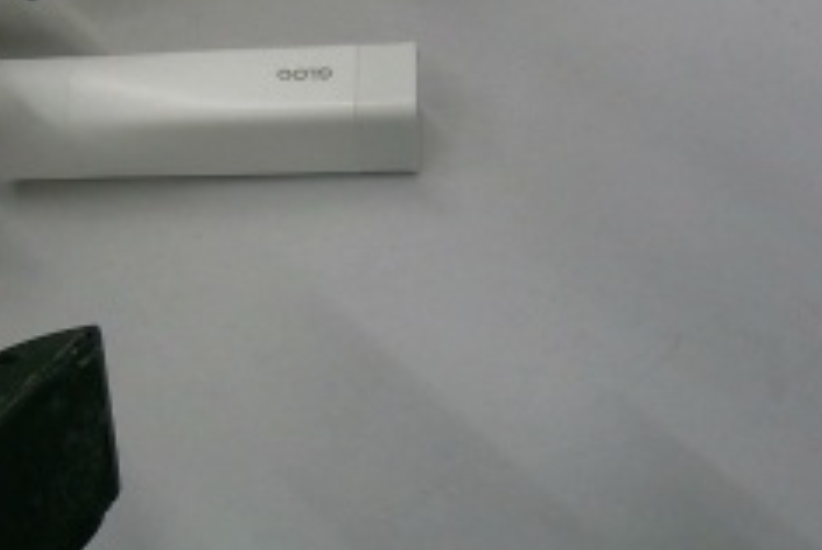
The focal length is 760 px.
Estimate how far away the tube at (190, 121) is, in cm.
14.7
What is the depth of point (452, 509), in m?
0.125
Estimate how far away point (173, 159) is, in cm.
15.1
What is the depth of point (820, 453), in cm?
12.6
